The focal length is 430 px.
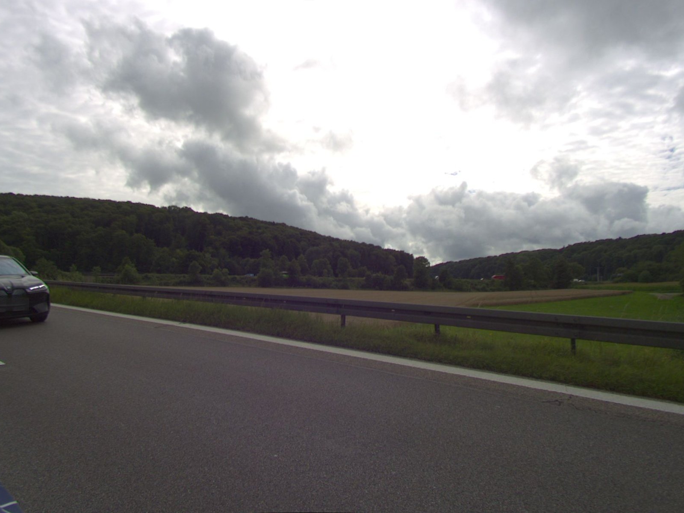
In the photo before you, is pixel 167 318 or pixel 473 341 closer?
pixel 167 318

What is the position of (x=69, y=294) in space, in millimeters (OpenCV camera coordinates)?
(-10428, 1400, 15557)

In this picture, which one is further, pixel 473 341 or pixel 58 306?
pixel 473 341

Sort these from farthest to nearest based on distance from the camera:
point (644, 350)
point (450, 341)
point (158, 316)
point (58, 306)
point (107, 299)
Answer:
1. point (450, 341)
2. point (58, 306)
3. point (107, 299)
4. point (158, 316)
5. point (644, 350)

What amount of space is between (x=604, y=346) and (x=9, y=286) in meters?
14.1

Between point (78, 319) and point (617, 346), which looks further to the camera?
point (78, 319)

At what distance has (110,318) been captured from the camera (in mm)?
11135

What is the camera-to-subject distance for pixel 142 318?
10.9 meters

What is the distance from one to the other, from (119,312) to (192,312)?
144 inches

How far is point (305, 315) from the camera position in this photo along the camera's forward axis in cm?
876

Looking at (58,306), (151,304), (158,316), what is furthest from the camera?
(58,306)

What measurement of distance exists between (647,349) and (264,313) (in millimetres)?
6520

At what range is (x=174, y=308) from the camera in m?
10.9

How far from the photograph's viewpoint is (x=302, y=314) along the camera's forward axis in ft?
29.2

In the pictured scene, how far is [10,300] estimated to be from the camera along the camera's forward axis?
1128cm

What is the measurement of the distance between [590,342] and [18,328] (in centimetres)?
1122

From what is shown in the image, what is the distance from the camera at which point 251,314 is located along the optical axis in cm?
932

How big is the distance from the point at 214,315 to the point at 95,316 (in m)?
4.45

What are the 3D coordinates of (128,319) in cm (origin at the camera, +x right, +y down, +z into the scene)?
(-567, 162, 1093)

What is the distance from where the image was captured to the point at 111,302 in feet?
42.9

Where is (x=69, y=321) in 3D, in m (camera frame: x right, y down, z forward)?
(-6.96, 1.62, 10.40)

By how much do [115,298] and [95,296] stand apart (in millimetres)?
1490

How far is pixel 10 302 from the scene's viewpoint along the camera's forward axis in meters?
11.3
